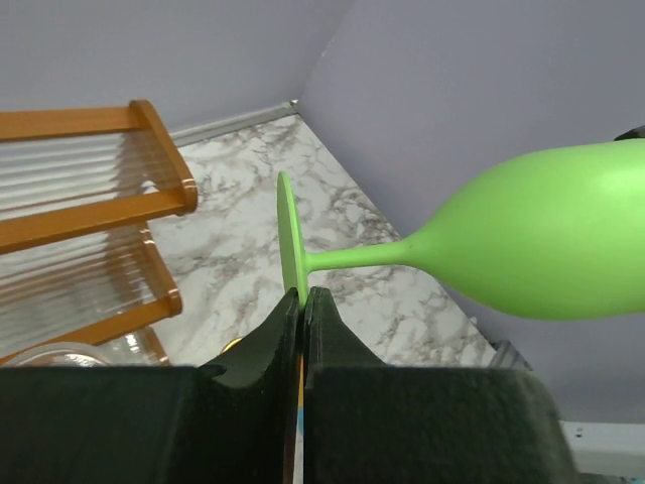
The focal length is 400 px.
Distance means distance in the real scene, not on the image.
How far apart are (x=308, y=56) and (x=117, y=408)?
90.6cm

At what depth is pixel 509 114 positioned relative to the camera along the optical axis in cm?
69.0

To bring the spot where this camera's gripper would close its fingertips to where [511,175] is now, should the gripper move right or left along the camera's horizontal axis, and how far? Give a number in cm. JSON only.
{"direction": "right", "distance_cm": 8.2}

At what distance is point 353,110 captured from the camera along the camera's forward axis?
2.889ft

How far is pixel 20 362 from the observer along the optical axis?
0.659 feet

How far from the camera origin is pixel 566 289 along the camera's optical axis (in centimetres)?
14.8

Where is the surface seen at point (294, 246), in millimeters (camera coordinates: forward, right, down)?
(143, -11, 0)

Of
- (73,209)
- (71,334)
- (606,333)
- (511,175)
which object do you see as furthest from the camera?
(606,333)

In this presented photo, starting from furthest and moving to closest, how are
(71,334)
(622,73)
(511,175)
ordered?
(622,73) > (71,334) > (511,175)

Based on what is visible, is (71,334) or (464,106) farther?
(464,106)

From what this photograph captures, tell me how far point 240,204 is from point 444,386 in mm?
704

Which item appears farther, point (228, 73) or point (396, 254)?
point (228, 73)

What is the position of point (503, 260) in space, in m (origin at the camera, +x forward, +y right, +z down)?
(0.151, 0.068, 0.005)

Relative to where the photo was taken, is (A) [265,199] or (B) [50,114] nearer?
(B) [50,114]

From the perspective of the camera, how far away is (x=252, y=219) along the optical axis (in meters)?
0.708

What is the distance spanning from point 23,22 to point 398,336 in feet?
2.265

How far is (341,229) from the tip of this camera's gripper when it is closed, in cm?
66.3

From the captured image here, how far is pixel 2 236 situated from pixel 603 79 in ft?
2.463

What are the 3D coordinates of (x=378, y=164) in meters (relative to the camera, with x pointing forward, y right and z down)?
(0.896, 0.118, -0.186)

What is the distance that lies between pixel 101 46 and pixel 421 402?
1.947 feet

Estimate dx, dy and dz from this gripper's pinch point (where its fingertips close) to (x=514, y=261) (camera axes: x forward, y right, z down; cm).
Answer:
(0.0, 7.9, -1.3)

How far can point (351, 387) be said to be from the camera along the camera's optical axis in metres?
0.032

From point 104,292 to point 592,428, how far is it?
0.688 metres

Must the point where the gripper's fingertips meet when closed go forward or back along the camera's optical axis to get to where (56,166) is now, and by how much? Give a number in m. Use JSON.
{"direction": "forward", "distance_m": 0.130}

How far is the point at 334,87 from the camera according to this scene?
0.887 m

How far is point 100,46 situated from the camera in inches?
18.95

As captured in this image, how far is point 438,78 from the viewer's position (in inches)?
29.06
